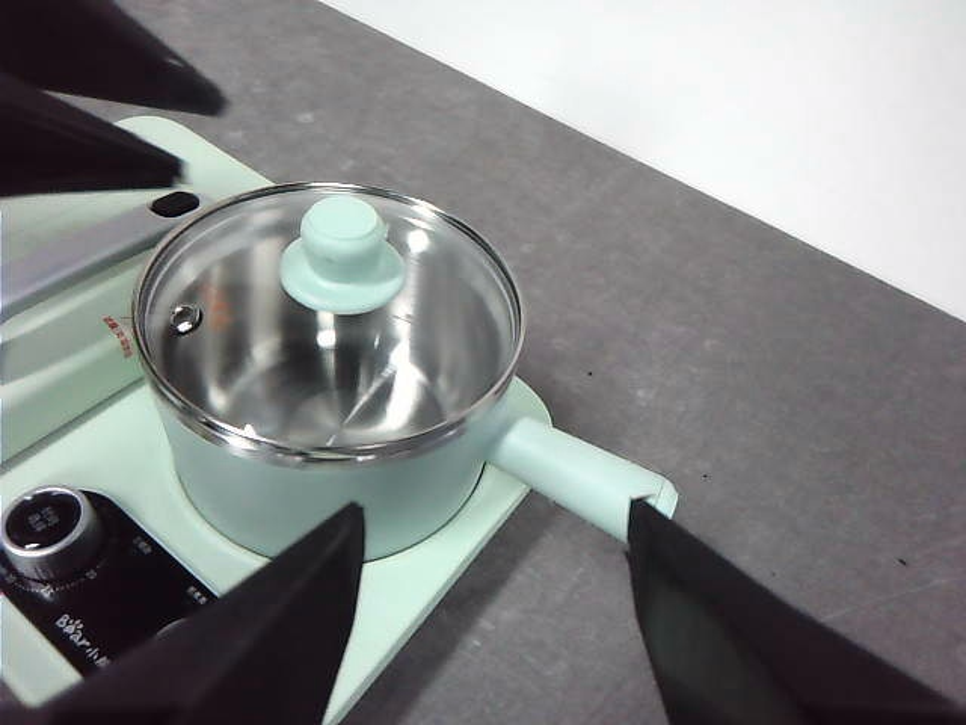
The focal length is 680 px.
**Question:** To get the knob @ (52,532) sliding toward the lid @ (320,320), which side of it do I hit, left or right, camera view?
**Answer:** left

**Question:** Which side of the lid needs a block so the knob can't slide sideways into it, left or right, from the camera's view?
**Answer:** left

